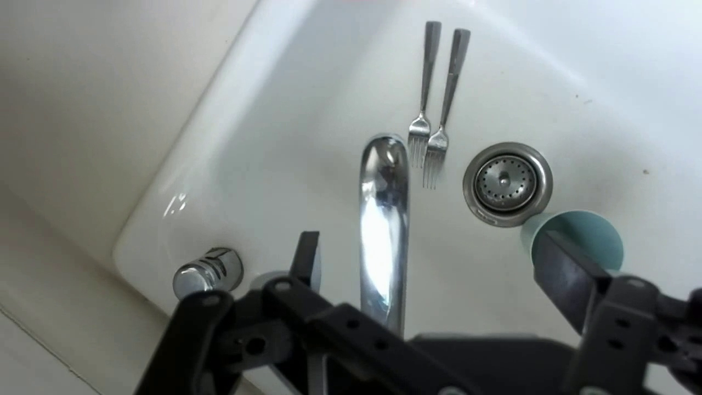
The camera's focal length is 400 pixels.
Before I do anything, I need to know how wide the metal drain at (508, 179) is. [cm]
around 11.6 cm
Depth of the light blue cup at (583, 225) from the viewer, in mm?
around 487 mm
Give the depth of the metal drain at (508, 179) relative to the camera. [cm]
around 55.1 cm
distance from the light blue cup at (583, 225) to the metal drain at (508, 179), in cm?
around 11.0 cm
